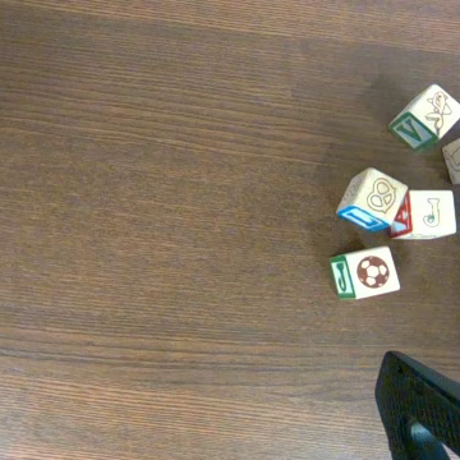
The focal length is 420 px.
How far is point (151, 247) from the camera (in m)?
0.303
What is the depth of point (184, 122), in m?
0.320
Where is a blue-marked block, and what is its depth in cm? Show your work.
Position in the image: (350, 212)
Endpoints: (344, 209), (384, 229)
Apparent size = √((384 − 344)² + (229 − 209)²) = 45 px
True size ≈ 3.2 cm
Depth = focal length × true size ÷ apparent size = 420 × 3.2 ÷ 45 = 29.9 cm
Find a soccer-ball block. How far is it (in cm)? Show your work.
Position in the image: (364, 274)
Endpoints: (360, 252), (369, 296)
Apparent size = √((369 − 360)² + (296 − 252)²) = 45 px
True size ≈ 2.9 cm
Depth = focal length × true size ÷ apparent size = 420 × 2.9 ÷ 45 = 27.1 cm
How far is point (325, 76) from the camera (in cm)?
32.8
